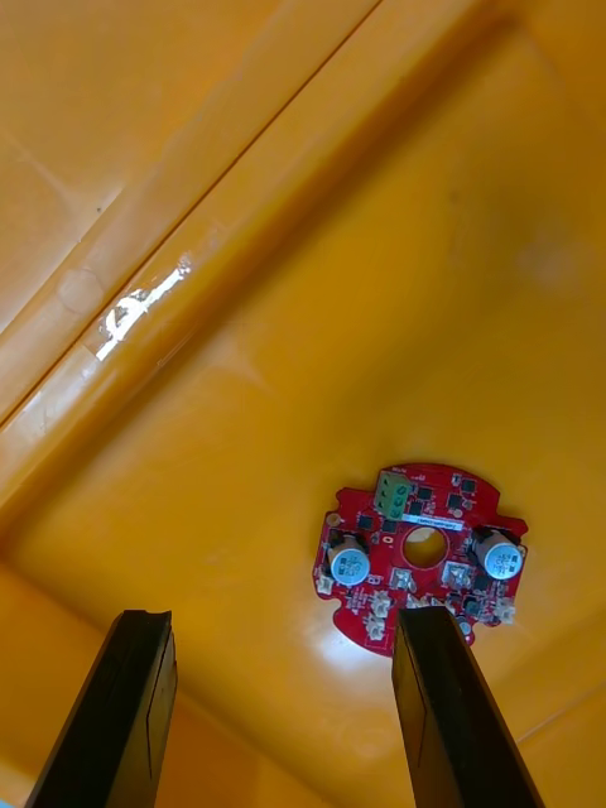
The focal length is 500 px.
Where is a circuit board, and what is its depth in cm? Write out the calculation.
Position in the image: (419, 553)
Edge pixels: (321, 541), (518, 581)
Apparent size = √((518 − 321)² + (581 − 541)²) = 201 px
True size ≈ 9.0 cm
Distance from the camera = focal length × true size ÷ apparent size = 500 × 9.0 ÷ 201 = 22.4 cm
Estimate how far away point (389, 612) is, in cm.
21.8
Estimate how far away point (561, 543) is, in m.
0.226
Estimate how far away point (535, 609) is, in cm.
23.6
